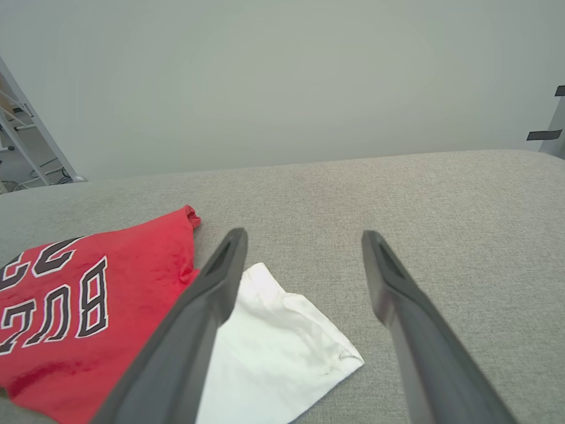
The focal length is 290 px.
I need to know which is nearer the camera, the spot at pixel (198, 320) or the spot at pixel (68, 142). spot at pixel (198, 320)
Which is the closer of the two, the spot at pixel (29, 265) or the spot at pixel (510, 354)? spot at pixel (510, 354)
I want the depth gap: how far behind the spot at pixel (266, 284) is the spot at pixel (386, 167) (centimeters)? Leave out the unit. 16.3
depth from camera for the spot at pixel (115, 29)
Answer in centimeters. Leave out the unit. 56.0
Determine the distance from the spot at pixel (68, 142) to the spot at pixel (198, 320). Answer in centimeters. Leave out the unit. 89.9
